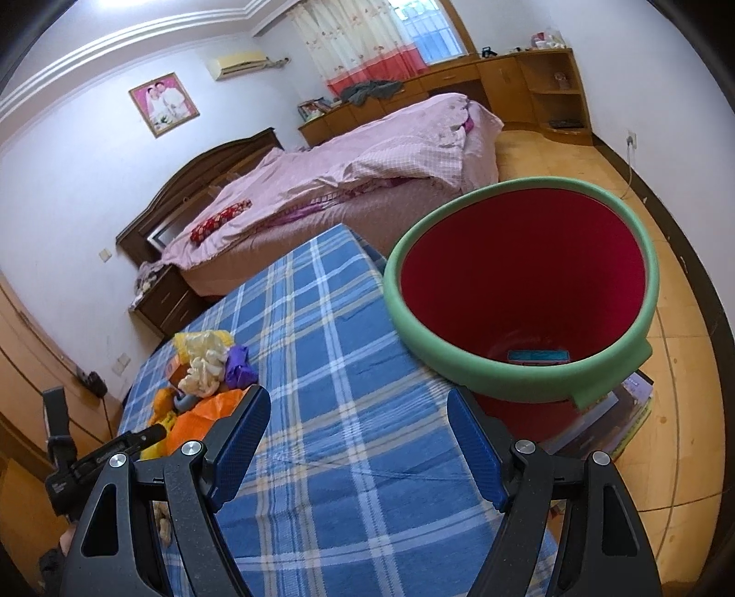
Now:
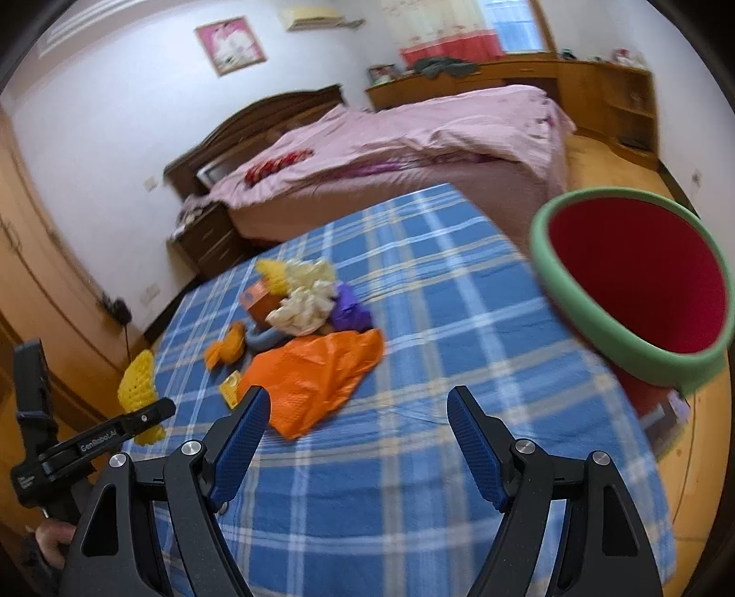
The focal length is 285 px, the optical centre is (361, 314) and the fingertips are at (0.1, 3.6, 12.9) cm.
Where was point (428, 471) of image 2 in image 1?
[288, 504]
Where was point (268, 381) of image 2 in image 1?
[182, 438]
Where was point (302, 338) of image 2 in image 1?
[206, 399]
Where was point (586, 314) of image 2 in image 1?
[425, 347]
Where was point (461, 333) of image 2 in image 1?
[320, 379]
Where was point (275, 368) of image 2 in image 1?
[186, 427]
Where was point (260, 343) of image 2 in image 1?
[183, 406]
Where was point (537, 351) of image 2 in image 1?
[384, 388]
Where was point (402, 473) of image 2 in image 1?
[270, 506]
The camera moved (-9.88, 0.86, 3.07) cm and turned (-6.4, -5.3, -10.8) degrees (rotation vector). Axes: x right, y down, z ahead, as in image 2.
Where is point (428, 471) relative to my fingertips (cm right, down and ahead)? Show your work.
Match in image 1: (288, 504)
Lens distortion: too large to triangulate
Depth by eye: about 14.9 cm
Right of the camera: about 4.1 cm
Down from the camera: about 9.5 cm
Offset = (right, down, depth) - fingertips = (4.1, 9.5, 14.9) - (0.1, 3.6, 12.9) = (4.0, 5.9, 2.0) cm
Would the fingertips close on that exact spot? no
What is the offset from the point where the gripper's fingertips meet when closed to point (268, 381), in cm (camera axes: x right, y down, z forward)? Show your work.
Match in image 1: (182, 438)
Lens distortion: too large to triangulate
Depth by eye: about 22.1 cm
Right of the camera: about -7.6 cm
Down from the camera: about 5.6 cm
Offset = (right, down, depth) - fingertips = (-7.6, 5.6, 22.1) - (0.1, 3.6, 12.9) = (-7.7, 2.0, 9.2) cm
Would the fingertips close on that exact spot? no
